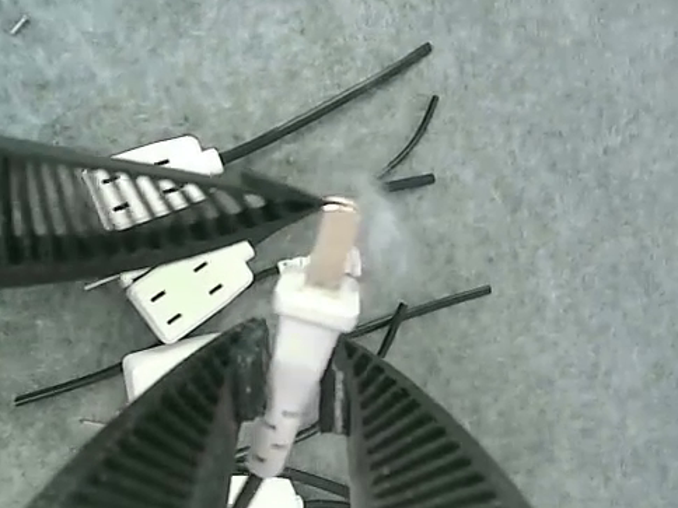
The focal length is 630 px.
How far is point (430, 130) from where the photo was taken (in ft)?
1.077

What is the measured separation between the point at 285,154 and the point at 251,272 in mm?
61

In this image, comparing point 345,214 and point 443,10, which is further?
point 443,10

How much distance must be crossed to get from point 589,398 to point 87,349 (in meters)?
0.263

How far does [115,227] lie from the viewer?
10.0 cm

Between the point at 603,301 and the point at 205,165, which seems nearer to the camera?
the point at 205,165

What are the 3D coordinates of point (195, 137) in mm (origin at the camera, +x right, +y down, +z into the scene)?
(-66, -54, 291)

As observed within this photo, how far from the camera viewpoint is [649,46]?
370 millimetres

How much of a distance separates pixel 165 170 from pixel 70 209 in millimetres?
16

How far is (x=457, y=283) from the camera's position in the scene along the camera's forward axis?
33.2 centimetres

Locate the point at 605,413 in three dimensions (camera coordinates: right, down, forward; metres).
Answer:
(0.149, 0.089, 0.356)

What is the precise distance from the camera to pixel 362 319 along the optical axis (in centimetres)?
31.7

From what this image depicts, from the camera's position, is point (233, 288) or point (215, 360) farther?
point (233, 288)

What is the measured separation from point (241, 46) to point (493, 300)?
0.182 meters

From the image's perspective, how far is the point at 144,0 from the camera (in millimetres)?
283

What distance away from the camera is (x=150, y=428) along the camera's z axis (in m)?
0.095

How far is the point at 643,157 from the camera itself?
1.204 feet

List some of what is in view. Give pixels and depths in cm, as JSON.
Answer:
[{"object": "white outlet sockets", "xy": [189, 290], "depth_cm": 27.2}, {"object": "white two-prong plug", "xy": [296, 309], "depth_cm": 10.7}]
